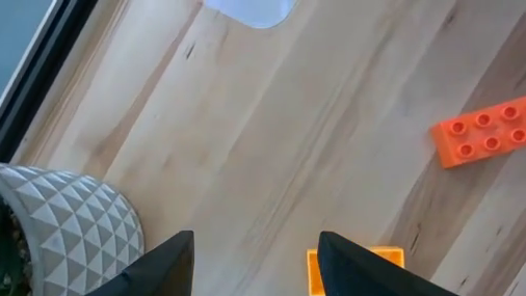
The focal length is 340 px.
**How far in the gripper's pointing direction does the potted plant lie beyond the fingertips, in millimetres? Roughly is fine.**
around 57 mm

**How far in the gripper's pointing direction does the orange block at <491, 131> lie beyond the fingertips, in millimetres? Roughly is fine.**
around 123 mm

**The orange block at <491, 131>, left of the hand or right of it?**
right

**up or down in the picture so the gripper points at the orange block at <491, 131>**
up

**You're trying to reach the potted plant. Move left or right?**
left

